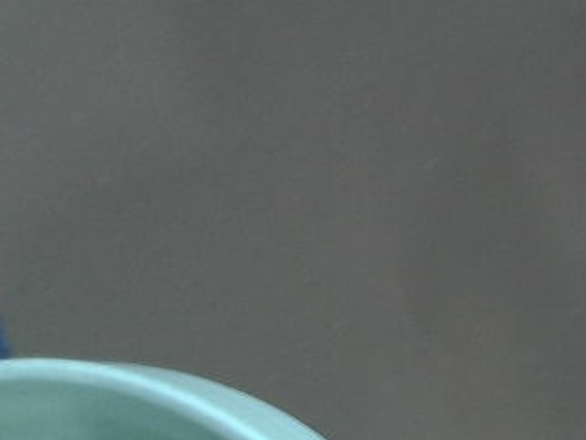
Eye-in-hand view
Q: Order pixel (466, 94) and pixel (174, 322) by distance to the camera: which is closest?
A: Pixel (466, 94).
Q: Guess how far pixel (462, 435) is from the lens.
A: 22.3 cm.
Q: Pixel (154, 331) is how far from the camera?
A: 26.5 cm.
